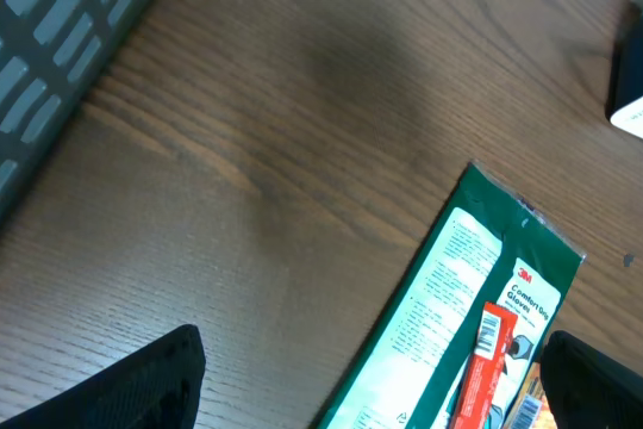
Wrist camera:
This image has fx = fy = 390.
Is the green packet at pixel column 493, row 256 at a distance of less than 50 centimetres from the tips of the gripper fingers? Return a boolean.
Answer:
true
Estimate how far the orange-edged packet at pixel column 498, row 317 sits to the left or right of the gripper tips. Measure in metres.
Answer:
right 0.097 metres
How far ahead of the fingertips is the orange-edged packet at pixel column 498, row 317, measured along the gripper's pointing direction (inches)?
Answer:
around 6.5 inches
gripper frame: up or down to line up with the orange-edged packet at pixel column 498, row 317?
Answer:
down
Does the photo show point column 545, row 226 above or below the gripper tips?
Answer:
above
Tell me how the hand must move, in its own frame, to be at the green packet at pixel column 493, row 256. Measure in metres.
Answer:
right 0.095 metres, down 0.094 metres and forward 0.194 metres
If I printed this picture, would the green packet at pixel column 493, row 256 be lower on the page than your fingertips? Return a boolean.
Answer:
false
